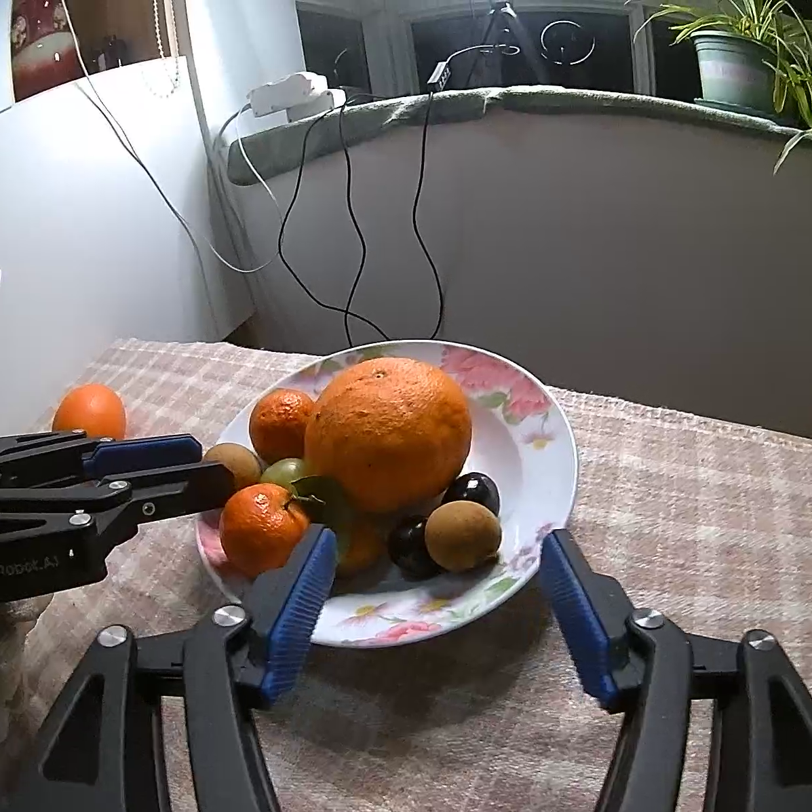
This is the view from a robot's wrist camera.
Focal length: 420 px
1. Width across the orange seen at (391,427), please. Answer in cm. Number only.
6.6
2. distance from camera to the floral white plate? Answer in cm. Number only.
19.2
